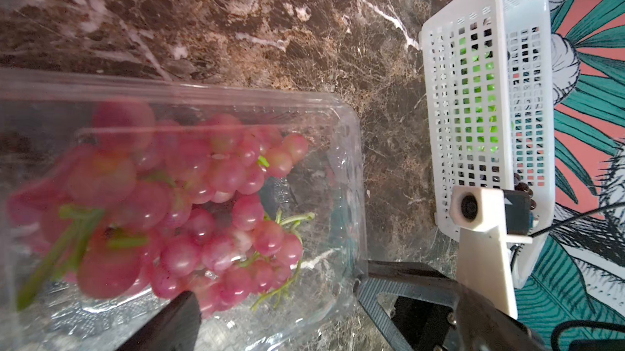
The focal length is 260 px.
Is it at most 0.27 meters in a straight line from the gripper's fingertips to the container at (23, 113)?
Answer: Yep.
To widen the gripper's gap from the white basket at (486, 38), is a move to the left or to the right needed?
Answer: Left.
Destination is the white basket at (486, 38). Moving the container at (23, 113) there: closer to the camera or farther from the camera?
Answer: Farther.
